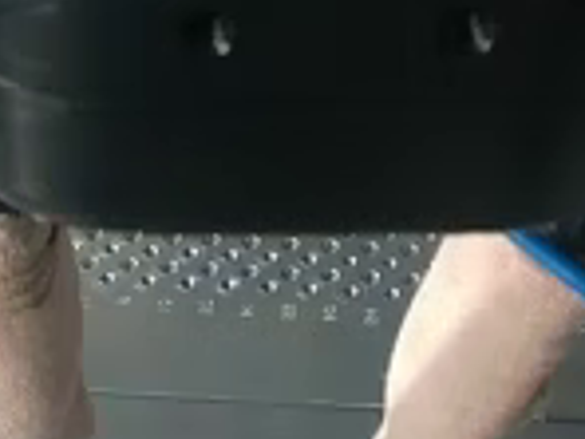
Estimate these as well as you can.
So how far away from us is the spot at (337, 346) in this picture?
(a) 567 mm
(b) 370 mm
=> a
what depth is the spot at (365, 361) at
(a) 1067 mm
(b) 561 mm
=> b
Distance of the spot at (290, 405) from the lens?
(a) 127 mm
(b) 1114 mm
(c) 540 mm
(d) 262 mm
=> c
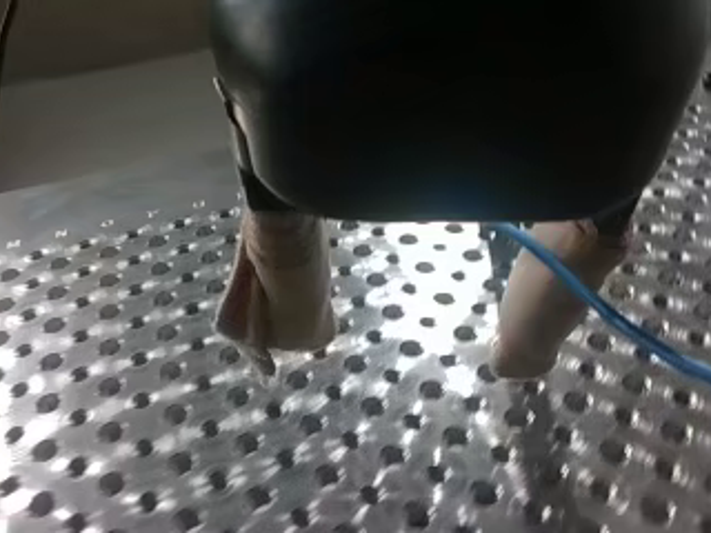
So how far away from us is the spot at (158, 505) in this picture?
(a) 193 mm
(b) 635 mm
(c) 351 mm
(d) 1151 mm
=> a
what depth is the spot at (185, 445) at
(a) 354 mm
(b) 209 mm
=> b
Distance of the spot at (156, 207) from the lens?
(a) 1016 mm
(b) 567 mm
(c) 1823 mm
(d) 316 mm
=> d
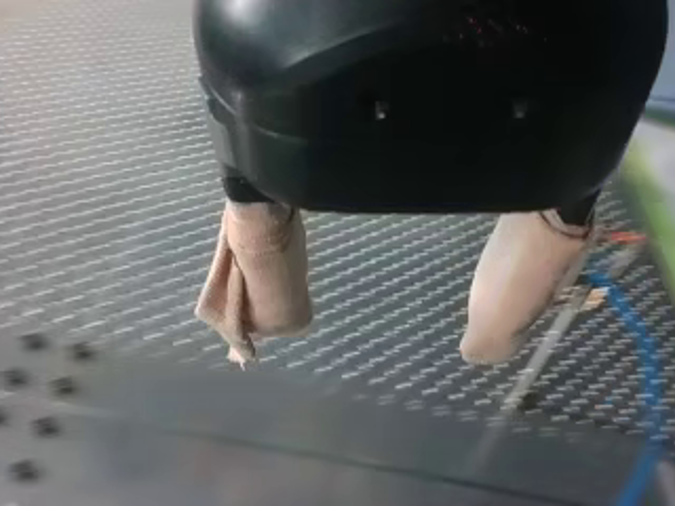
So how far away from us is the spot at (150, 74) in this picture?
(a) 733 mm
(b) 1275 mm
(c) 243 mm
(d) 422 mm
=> a
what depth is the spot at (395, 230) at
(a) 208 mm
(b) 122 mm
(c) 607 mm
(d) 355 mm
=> c
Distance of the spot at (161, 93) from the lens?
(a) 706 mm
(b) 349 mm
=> a
